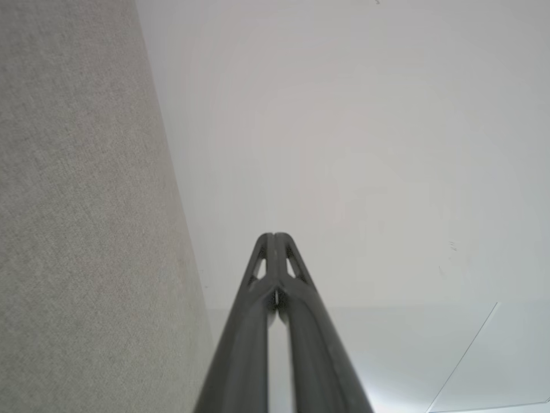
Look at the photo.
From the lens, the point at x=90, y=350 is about 21.1 cm away.
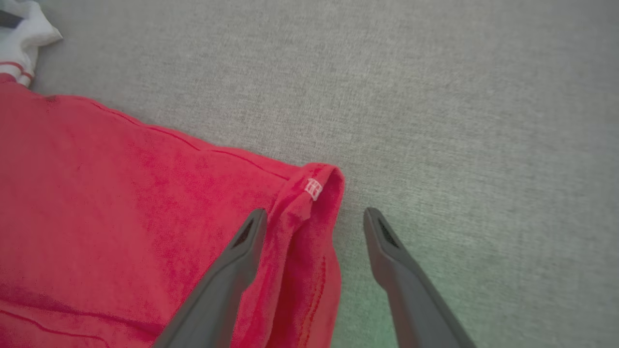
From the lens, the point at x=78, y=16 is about 19.9 cm away.
